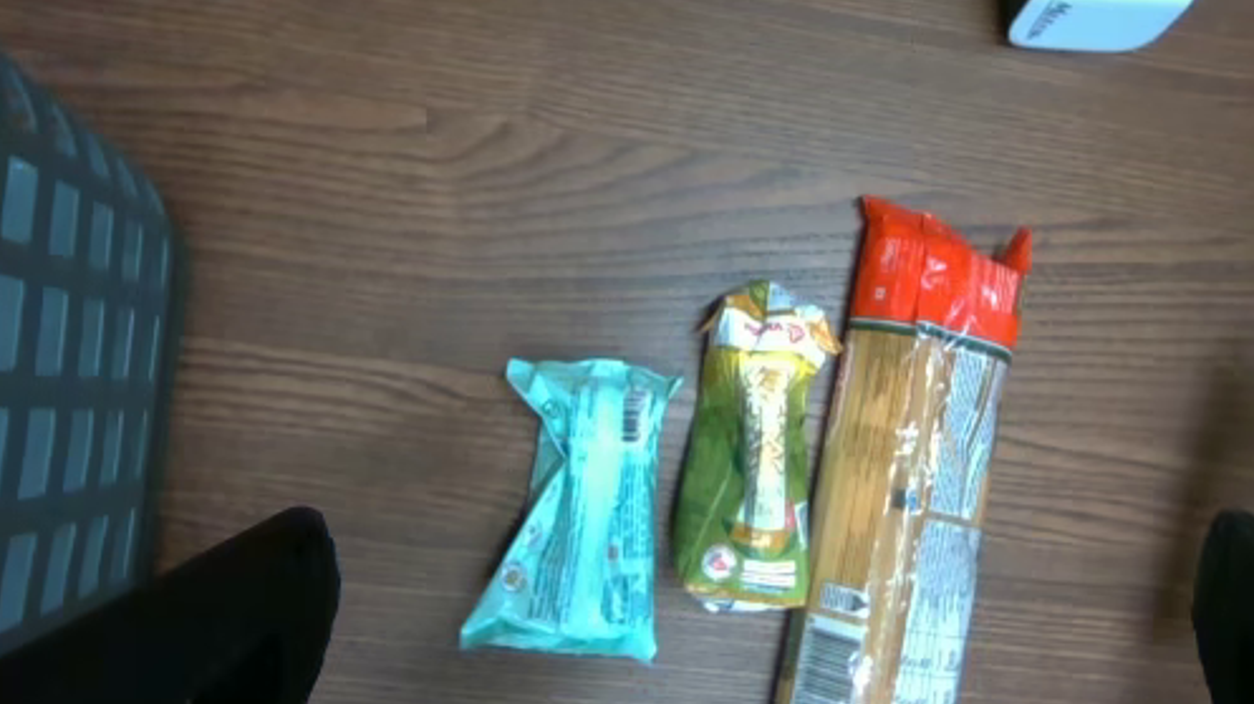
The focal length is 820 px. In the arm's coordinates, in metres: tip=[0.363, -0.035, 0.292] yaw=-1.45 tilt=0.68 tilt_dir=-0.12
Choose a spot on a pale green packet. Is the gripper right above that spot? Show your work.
Pale green packet: at (566, 601)
Where the gripper would land: (633, 469)
Gap right in the picture ≈ -0.026 m
Gap up in the picture ≈ -0.053 m
Picture right, in the arm's axes = (cos(yaw), sin(yaw)) = (cos(-1.45), sin(-1.45)) = (0.121, -0.993)
Picture up, in the arm's axes = (-sin(yaw), cos(yaw)) = (0.993, 0.121)
Move = gap right × picture right + gap up × picture up = -0.026 × (0.121, -0.993) + (-0.053) × (0.993, 0.121) = (-0.056, 0.019) m
Goal = tip + move = (0.363, -0.035) + (-0.056, 0.019) = (0.307, -0.016) m
Length of the move = √((-0.056)² + 0.019²) = 0.059 m
Lined up (within 0.02 m)? 0.059 ≥ 0.02, so no
